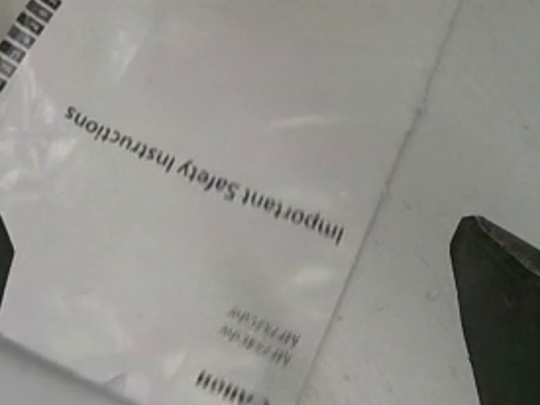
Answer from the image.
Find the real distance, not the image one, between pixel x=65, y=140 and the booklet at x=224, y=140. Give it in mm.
~71 millimeters
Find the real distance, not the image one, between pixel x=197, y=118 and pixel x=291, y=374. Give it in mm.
~121 millimeters
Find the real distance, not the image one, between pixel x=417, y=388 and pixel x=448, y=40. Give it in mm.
~164 millimeters
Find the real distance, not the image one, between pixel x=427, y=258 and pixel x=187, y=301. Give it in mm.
~102 millimeters
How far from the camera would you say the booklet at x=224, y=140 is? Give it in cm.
~34.7 centimeters
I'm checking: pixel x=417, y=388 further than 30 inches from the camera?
no
